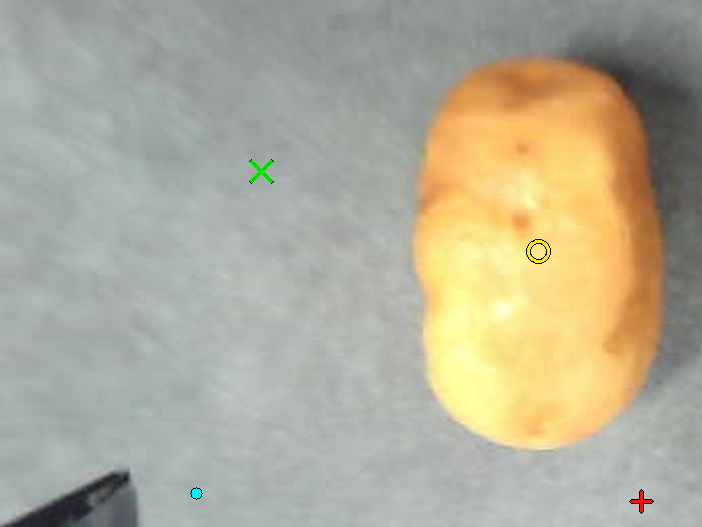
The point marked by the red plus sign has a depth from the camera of 23 centimeters.
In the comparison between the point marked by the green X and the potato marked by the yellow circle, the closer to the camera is the potato marked by the yellow circle.
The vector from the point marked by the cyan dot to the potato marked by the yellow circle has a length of 14 centimeters.
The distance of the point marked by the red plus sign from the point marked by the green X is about 15 centimeters.
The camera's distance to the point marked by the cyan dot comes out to 28 centimeters.
